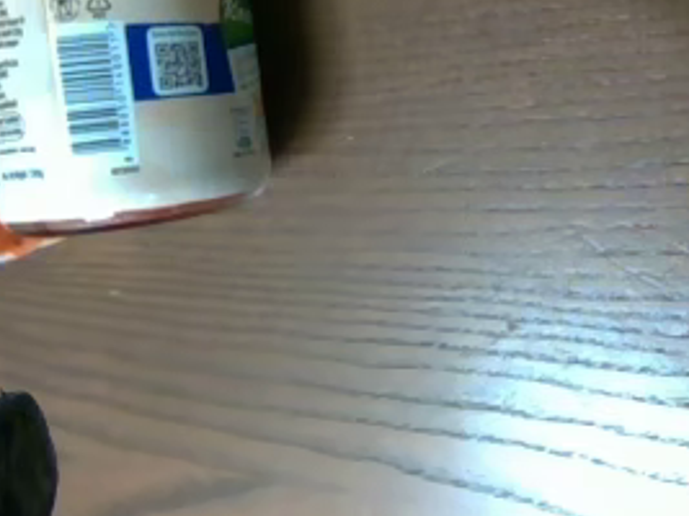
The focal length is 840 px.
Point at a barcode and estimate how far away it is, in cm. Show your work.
Position in the image: (89, 45)
Edge pixels: (86, 26), (104, 153)
Size in the image = sqrt((104 - 86)^2 + (153 - 26)^2) = 128 px
Physical size: about 2.7 cm
Distance from the camera = focal length * physical size / size in the image = 840 * 2.7 / 128 = 17.7 cm
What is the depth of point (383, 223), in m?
0.226
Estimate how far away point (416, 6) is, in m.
0.216
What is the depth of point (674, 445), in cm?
20.4
